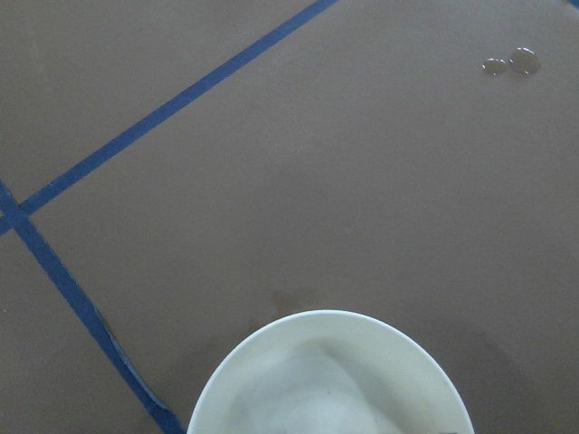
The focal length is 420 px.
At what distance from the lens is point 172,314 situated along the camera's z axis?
0.230 metres

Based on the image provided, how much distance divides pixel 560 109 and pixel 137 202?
283mm

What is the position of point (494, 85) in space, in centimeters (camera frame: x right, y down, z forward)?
(14.0, -9.2, 28.8)

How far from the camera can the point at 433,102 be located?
281 millimetres

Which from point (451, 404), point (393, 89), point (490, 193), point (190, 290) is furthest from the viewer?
point (393, 89)

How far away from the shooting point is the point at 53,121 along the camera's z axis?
264 millimetres

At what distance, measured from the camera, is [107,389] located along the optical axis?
8.53 inches

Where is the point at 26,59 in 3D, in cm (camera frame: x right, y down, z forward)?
(-17.5, -10.7, 27.8)

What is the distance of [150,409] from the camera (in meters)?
0.214

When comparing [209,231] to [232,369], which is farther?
[209,231]

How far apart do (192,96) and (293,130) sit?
0.070m

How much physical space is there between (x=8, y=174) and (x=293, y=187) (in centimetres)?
17.1

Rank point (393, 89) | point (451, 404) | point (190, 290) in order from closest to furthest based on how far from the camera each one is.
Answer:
point (451, 404) < point (190, 290) < point (393, 89)

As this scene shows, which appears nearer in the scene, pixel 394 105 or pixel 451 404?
pixel 451 404

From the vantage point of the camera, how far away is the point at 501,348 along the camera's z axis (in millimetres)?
231

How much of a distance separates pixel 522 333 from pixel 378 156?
13.1 centimetres

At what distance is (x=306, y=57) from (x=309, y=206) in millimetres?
109

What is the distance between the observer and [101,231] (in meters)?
0.243

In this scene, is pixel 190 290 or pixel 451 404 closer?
pixel 451 404

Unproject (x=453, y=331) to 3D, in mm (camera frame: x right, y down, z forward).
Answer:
(91, 62, 233)

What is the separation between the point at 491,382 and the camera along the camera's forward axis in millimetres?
225

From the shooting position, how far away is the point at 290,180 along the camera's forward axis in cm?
25.8

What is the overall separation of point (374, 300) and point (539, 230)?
0.368ft
